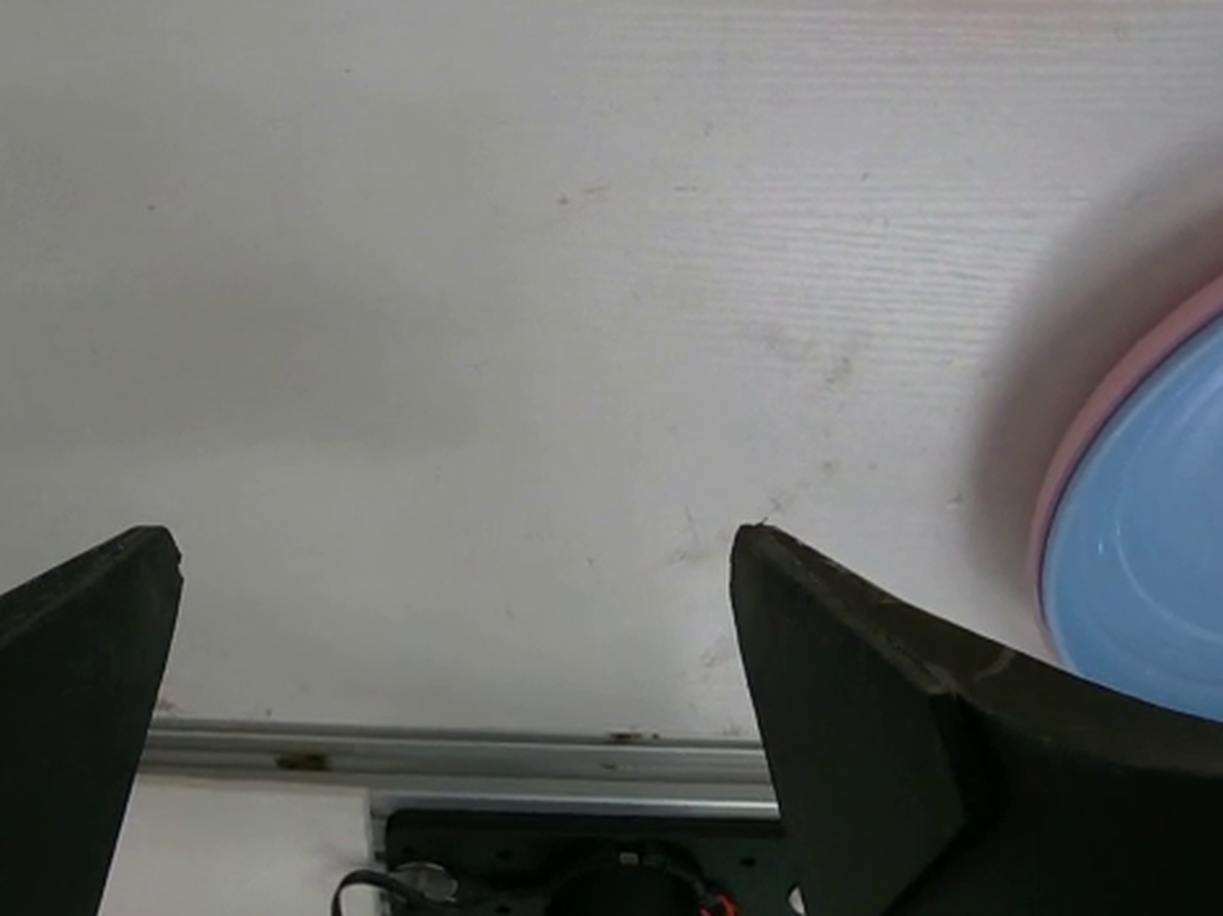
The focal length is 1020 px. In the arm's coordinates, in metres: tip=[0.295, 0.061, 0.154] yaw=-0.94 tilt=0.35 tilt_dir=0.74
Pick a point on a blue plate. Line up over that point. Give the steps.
Blue plate: at (1177, 539)
Spot straight below the gripper: (485, 221)
Offset right in the picture ≈ 0.205 m
Offset up in the picture ≈ -0.090 m
Picture right, in the arm's axes = (cos(yaw), sin(yaw)) = (cos(-0.94), sin(-0.94)) = (0.590, -0.808)
Picture up, in the arm's axes = (-sin(yaw), cos(yaw)) = (0.808, 0.590)
Move = offset right · picture right + offset up · picture up = 0.205 · (0.590, -0.808) + (-0.090) · (0.808, 0.590) = (0.048, -0.219) m
Target = tip + move = (0.295, 0.061) + (0.048, -0.219) = (0.343, -0.158) m
Distance to move = √(0.048² + (-0.219)²) = 0.224 m
Lined up already (within 0.02 m)? 0.224 ≥ 0.02, so no
